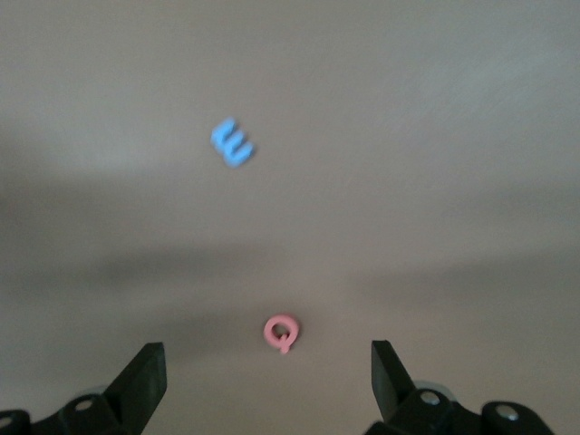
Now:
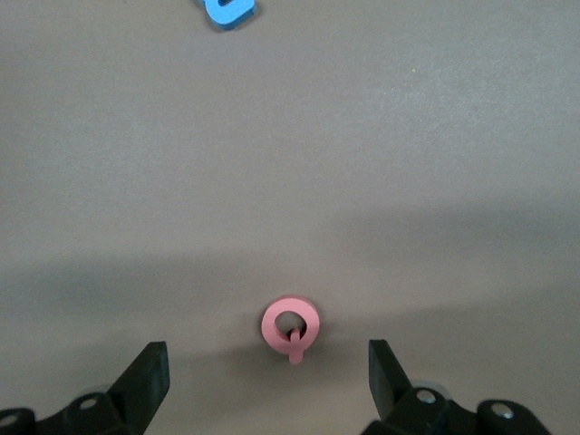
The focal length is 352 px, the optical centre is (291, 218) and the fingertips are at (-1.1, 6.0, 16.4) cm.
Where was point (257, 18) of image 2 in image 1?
[252, 161]
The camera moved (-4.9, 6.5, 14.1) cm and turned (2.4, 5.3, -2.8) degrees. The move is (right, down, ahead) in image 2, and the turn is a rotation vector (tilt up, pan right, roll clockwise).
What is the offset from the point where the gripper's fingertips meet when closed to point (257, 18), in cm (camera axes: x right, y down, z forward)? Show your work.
Match in image 1: (252, 161)
Lens distortion: small
Without the rotation = (252, 161) rotated by (-2.4, -5.3, 2.8) degrees = (221, 173)
Shift in y = 173 - 18 = 155 px
Pixels from centre = 173 - 218 = -45 px
Depth = (focal length × move down - pixels from centre × move ahead) / shift = (352 × 6.5 - (-45) × 14.1) / 155 = (2288 - (-634.5)) / 155 = 2922.5 / 155 = 18.9 cm
Right of the camera = (x - centre x) × depth / focal length = (257 - 291) × 18.9 / 352 = -1.8 cm
Down from the camera = (y - centre y) × depth / focal length = (18 - 218) × 18.9 / 352 = -10.7 cm
Offset = (right, down, depth) - fingertips = (-1.8, -10.7, 18.9) - (-1.1, 6.0, 16.4) = (-0.7, -16.7, 2.5) cm
Between the fingers? no
